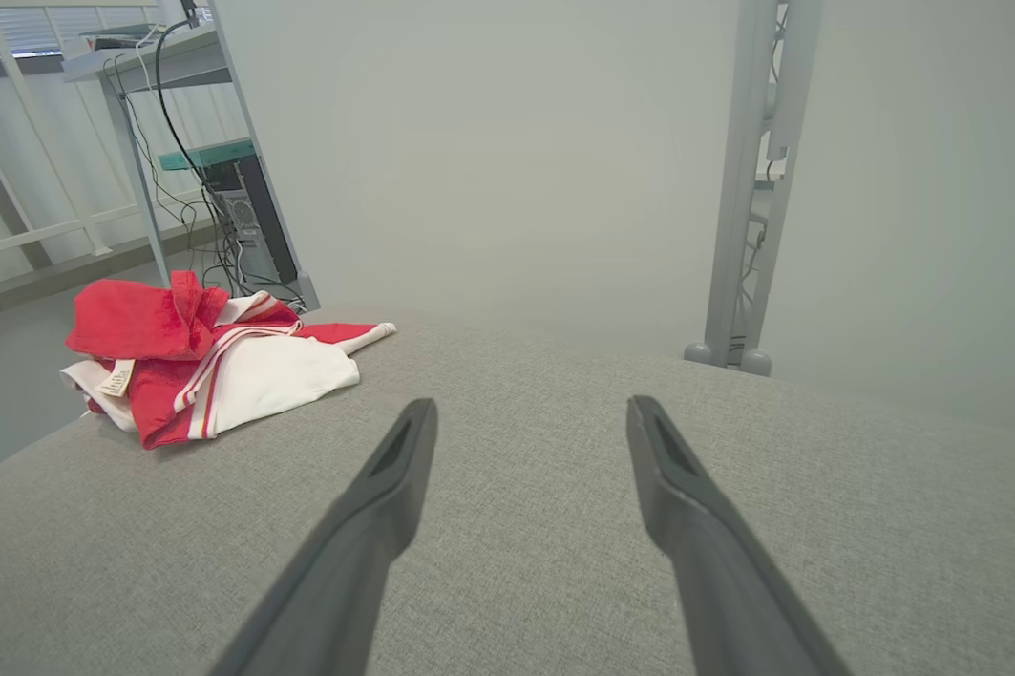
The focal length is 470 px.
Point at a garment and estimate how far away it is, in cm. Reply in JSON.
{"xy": [226, 364], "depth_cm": 39.2}
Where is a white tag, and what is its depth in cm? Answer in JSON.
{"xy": [112, 386], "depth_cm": 36.3}
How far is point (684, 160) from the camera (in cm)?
57.8
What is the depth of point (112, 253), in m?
2.242
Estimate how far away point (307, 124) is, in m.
0.903
